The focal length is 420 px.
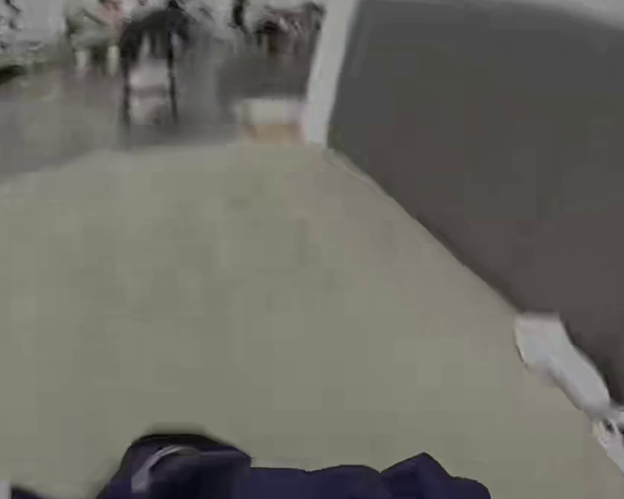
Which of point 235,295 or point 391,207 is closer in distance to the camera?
point 235,295

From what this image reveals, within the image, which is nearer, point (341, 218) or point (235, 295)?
point (235, 295)

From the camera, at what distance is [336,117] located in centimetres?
83.1

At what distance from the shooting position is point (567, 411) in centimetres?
31.4

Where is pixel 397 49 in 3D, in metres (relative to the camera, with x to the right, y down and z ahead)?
(0.108, -0.321, 0.632)

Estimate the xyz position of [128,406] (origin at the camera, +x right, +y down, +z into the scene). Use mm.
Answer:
(-152, 109, 307)

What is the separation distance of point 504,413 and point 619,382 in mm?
142

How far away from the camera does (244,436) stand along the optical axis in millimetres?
290

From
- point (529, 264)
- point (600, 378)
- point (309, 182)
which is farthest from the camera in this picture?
point (309, 182)

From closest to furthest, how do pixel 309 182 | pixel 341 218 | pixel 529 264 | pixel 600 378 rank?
pixel 600 378 → pixel 529 264 → pixel 341 218 → pixel 309 182

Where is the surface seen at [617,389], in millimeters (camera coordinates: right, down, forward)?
(302, 131, 326)

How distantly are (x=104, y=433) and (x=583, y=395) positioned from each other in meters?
0.419

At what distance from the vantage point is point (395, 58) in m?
0.636

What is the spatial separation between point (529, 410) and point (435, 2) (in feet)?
1.822

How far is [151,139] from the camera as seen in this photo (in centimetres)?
244.7

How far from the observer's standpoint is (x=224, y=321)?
1.300 feet

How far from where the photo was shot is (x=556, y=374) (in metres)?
0.349

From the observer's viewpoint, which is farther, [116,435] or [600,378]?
[600,378]

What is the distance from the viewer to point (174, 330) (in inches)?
15.04

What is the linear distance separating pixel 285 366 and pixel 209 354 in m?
0.069

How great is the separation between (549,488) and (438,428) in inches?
4.04

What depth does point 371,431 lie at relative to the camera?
0.297 m

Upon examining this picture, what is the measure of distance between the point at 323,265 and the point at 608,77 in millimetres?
359
